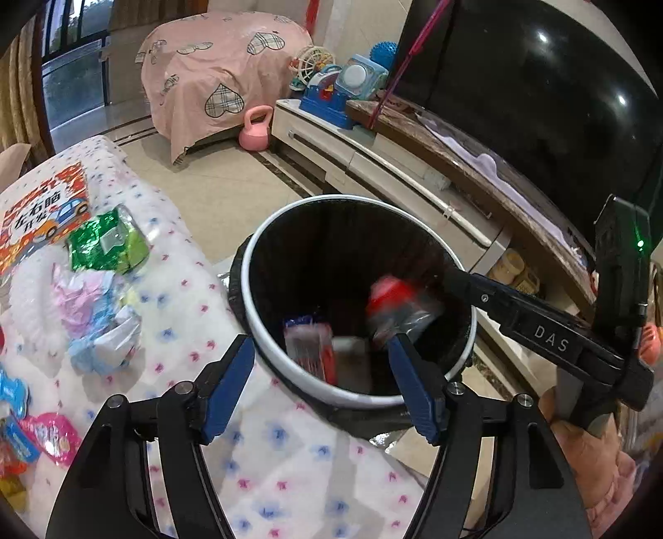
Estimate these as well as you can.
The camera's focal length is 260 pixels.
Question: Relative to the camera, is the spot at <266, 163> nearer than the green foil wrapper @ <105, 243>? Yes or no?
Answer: no

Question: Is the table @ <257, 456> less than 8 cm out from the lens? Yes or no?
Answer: no

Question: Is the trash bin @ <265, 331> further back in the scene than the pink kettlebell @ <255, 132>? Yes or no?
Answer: no

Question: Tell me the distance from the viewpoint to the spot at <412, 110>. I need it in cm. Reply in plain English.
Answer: The estimated depth of the spot at <412, 110> from the camera is 89.4 cm.

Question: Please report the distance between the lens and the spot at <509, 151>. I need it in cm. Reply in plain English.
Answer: The distance between the lens and the spot at <509, 151> is 61.6 cm.

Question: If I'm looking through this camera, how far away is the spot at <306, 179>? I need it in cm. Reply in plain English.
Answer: In camera coordinates, the spot at <306, 179> has a depth of 119.6 cm.

